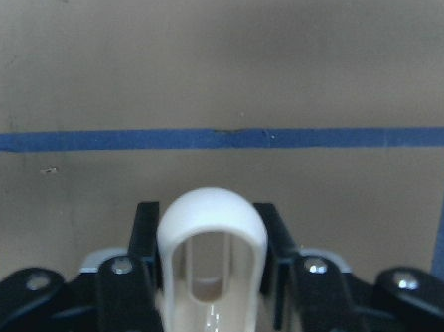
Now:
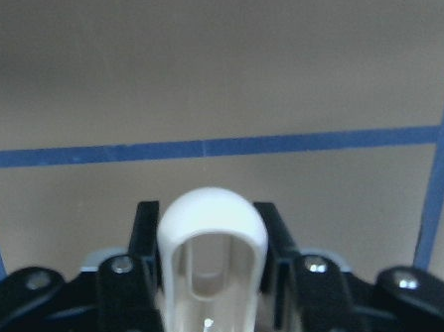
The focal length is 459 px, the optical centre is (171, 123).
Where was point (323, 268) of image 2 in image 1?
on the gripper
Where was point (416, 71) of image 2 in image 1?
out of view
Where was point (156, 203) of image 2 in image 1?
on the gripper
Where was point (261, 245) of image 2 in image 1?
moved
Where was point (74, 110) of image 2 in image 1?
out of view
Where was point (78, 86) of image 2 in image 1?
out of view
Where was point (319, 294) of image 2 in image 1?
on the gripper
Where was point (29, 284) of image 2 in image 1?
on the gripper
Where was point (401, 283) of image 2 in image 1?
on the gripper
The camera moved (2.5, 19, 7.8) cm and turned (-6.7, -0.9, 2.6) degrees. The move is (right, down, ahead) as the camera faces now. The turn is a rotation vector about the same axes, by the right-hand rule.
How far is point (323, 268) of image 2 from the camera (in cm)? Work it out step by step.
Same point in image 1: it moves with the camera, so can't triangulate
Depth ≈ 10.3 cm
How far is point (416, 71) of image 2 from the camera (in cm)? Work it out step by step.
Same point in image 1: out of view, so can't triangulate
Depth ≈ 20.9 cm
